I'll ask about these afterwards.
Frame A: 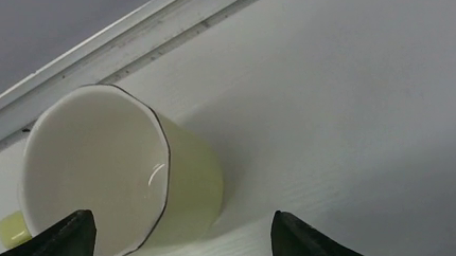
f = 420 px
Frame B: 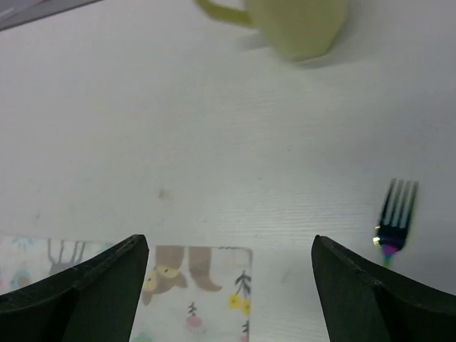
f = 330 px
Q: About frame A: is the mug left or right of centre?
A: left
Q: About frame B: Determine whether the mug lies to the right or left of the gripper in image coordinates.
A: right
